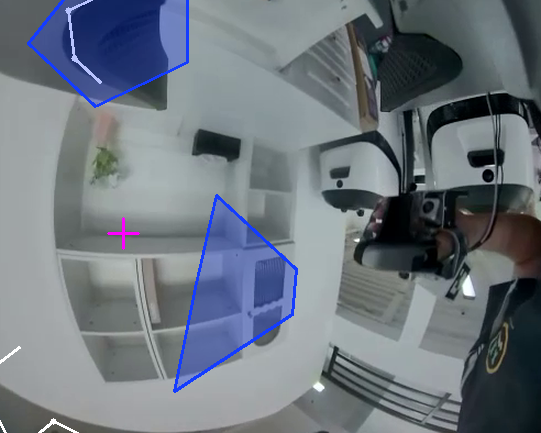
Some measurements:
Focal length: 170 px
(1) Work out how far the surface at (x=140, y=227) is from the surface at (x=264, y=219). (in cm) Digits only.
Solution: 67.9
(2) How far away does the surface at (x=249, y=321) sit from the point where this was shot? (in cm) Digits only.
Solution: 77.0
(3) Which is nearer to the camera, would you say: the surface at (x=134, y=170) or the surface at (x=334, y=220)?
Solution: surface at (x=134, y=170)
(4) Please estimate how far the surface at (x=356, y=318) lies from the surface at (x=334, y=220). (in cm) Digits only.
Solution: 122.1
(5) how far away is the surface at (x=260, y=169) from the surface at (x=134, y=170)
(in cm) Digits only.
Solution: 66.9
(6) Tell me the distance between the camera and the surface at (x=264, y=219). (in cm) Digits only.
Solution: 105.7
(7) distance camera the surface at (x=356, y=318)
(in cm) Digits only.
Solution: 167.5
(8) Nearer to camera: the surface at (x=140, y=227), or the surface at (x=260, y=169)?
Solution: surface at (x=140, y=227)
